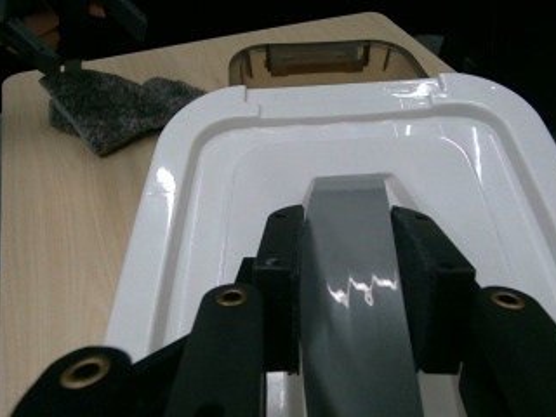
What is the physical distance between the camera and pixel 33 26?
0.340m

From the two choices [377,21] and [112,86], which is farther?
[377,21]

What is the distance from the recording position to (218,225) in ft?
0.437

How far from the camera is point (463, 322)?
0.222ft

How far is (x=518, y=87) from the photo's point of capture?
1511 millimetres

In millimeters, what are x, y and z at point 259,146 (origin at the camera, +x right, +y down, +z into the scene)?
(-8, -27, 165)

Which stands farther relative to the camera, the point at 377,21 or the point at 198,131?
the point at 377,21

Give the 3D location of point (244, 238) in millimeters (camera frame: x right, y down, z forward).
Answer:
(-11, 10, 126)

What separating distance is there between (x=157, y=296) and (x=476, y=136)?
14.5cm

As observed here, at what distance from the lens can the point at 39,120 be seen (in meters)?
0.478

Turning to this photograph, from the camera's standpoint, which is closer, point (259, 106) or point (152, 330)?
point (152, 330)

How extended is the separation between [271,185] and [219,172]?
24 millimetres

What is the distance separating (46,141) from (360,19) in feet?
1.736

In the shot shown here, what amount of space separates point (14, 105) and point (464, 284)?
22.83 inches

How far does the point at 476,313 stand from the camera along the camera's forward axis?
0.205ft

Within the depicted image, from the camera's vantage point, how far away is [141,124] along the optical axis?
43.2 cm

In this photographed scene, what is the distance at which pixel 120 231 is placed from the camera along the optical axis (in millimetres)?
372
